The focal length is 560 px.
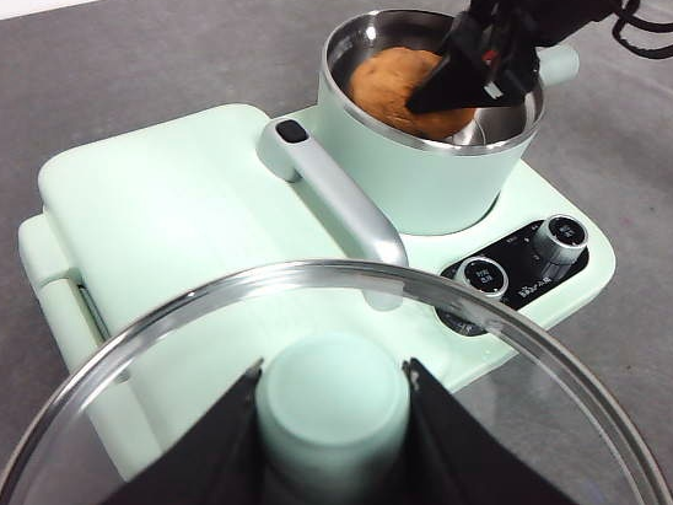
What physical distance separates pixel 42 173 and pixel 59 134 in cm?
15.8

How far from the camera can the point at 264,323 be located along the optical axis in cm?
19.4

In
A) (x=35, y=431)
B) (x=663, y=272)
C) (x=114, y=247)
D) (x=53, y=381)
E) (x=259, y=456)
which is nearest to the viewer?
(x=259, y=456)

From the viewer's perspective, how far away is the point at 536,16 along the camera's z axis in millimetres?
329

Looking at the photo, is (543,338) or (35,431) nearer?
(35,431)

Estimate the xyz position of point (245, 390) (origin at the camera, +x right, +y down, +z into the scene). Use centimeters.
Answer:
(-1.7, 2.6, 10.5)

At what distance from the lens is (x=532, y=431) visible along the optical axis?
359 millimetres

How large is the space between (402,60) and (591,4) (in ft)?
0.410

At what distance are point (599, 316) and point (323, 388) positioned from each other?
16.19 inches

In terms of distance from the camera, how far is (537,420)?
362 millimetres

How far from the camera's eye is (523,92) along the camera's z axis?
36.0 centimetres

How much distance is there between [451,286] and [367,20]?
29.4 cm

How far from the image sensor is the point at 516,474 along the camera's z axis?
0.254 ft

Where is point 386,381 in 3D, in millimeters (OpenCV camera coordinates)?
(10, 25, 107)

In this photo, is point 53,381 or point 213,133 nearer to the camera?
point 53,381

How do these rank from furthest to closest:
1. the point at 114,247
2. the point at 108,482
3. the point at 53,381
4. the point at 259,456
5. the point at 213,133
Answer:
1. the point at 213,133
2. the point at 53,381
3. the point at 114,247
4. the point at 108,482
5. the point at 259,456

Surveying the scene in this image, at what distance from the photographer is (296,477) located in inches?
3.99

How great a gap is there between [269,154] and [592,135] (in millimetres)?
400

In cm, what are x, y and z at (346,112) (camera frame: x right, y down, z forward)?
(0.7, -8.9, 35.5)

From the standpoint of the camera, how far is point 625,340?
1.452 feet

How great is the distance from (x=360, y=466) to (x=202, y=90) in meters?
0.518

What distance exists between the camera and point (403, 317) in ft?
1.004
